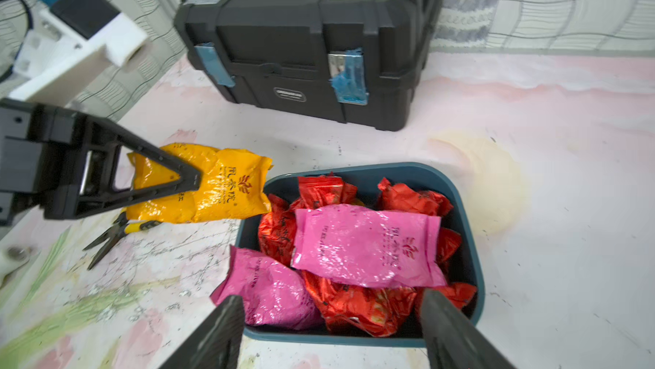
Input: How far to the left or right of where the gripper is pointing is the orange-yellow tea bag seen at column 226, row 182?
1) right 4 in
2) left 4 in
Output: 2
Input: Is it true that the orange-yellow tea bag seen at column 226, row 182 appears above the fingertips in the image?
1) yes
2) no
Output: 1
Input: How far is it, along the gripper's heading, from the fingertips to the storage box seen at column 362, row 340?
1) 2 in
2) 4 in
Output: 1
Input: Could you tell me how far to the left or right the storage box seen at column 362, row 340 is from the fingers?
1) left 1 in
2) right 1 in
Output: 2
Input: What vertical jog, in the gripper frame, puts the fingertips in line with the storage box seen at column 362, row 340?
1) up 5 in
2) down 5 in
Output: 2
